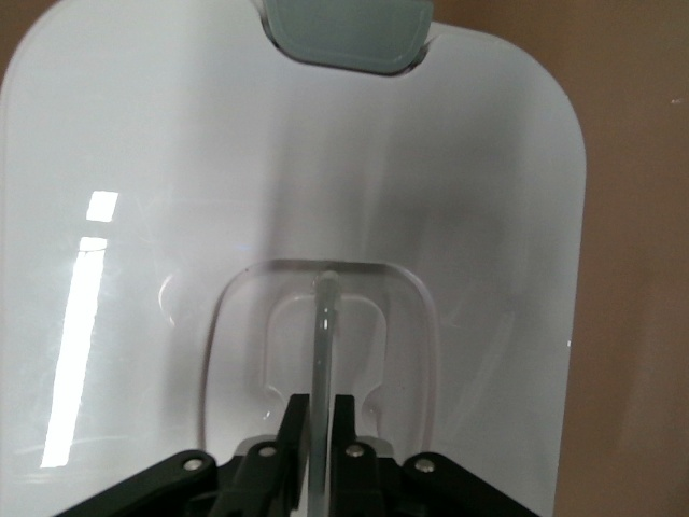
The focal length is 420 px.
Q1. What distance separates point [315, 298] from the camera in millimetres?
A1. 180

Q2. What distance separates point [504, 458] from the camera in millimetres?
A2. 203

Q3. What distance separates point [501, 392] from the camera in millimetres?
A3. 201

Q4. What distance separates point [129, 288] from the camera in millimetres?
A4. 166

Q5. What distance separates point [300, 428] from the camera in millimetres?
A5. 136

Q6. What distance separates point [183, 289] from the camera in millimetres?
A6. 172

